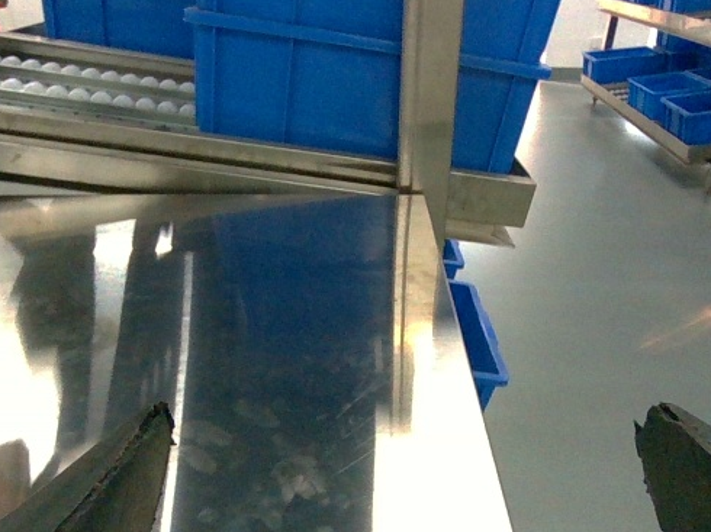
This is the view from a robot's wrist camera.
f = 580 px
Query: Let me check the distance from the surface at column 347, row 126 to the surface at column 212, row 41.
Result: 20.8 centimetres.
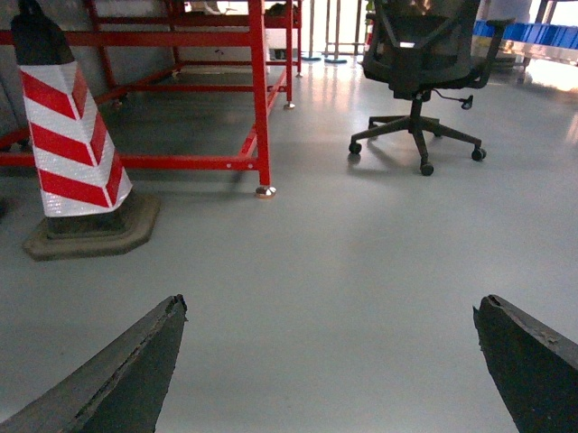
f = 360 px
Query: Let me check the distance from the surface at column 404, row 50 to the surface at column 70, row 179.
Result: 126.8 centimetres.
